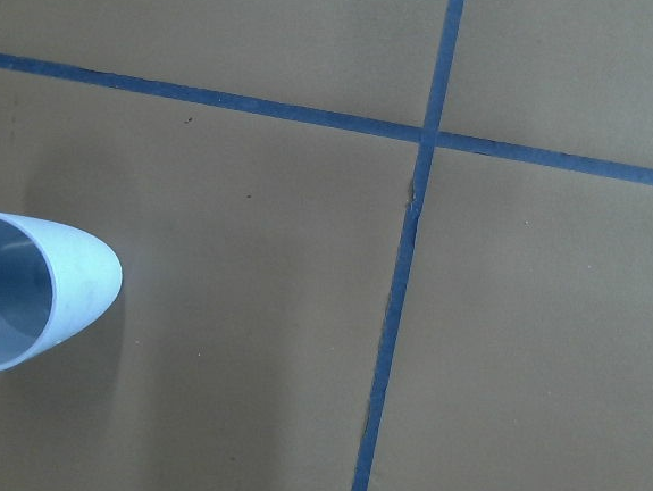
Prompt: How much is the distance from point [484, 46] to point [93, 86] (mm)?
Response: The estimated distance from point [93, 86] to point [484, 46] is 261 mm.

Prompt: What distance is there between point [405, 159] and point [285, 123] (mm)?
Response: The 3D distance between point [405, 159] and point [285, 123] comes to 83 mm.

Prompt: How far is point [405, 159] from where the picture was taken (mm)?
Response: Point [405, 159] is at a depth of 347 mm.

Prompt: What's the range from the camera to point [484, 46] (mm)?
Response: The z-distance from the camera to point [484, 46] is 343 mm.

Prompt: How far is point [207, 402] from me, looking through this camera (mm)?
Response: The distance between the lens and point [207, 402] is 355 mm.

Prompt: I'd like to know the distance between point [650, 52] and point [207, 402]. Answer in mm.
Response: From point [650, 52] to point [207, 402] it is 370 mm.

Prompt: Could you estimate how far point [93, 86] is from the camera (mm)?
Response: From the viewpoint of this photo, point [93, 86] is 352 mm away.

Prompt: what is distance of point [650, 52] to the camera
Answer in mm.
Response: Seen from the camera, point [650, 52] lies at a depth of 340 mm.

